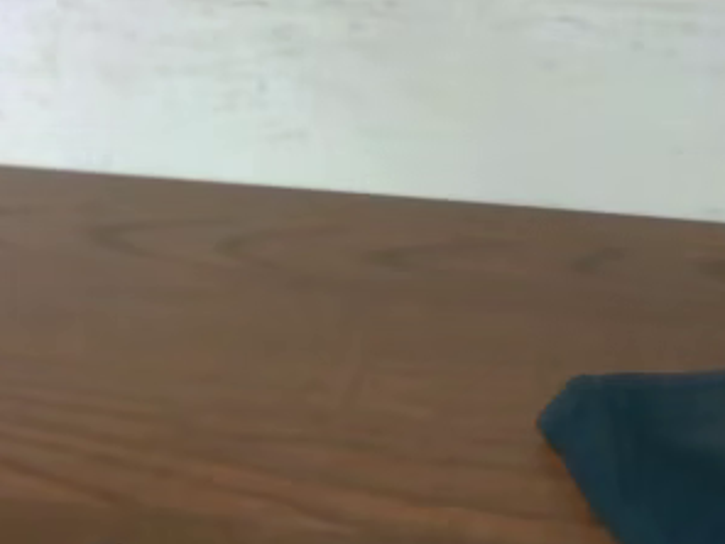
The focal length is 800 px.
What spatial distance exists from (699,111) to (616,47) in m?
0.076

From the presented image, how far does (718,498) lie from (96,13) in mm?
548

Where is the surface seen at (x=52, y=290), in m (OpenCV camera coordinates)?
(-0.182, 0.012, 0.523)

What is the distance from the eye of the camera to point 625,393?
0.354 metres

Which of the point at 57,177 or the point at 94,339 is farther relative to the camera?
the point at 57,177

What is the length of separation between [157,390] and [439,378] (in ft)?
0.465

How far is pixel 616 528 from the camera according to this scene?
12.03 inches

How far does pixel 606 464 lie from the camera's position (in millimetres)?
327

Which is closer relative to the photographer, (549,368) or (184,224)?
(549,368)

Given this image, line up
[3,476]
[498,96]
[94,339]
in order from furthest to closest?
[498,96]
[94,339]
[3,476]

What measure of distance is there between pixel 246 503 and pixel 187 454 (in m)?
0.045

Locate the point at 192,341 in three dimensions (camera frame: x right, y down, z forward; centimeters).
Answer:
(-9.1, 3.9, 46.3)

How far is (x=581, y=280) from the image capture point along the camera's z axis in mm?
503

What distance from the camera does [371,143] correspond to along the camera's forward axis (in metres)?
0.621

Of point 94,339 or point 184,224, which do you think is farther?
point 184,224

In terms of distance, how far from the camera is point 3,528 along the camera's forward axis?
34.6 centimetres

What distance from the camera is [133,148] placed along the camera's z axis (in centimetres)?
67.7

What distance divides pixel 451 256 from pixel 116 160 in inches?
11.79

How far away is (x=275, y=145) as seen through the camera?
0.643 m

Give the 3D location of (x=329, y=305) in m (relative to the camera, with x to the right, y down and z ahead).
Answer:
(-0.018, 0.020, 0.492)

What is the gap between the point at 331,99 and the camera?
61.5 cm

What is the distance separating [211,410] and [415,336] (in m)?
0.118

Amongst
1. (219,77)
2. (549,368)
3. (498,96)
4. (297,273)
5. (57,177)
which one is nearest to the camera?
(549,368)
